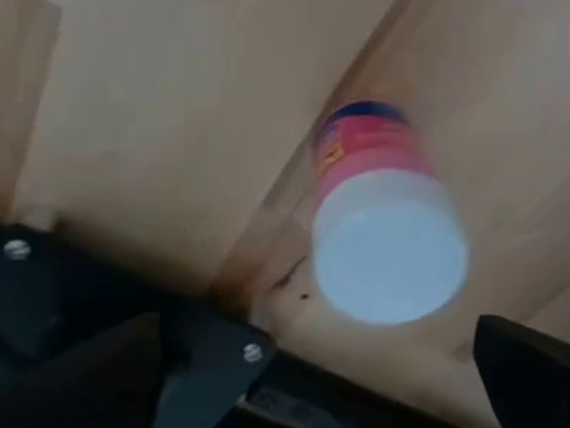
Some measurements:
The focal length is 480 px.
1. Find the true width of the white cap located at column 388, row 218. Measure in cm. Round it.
4 cm.
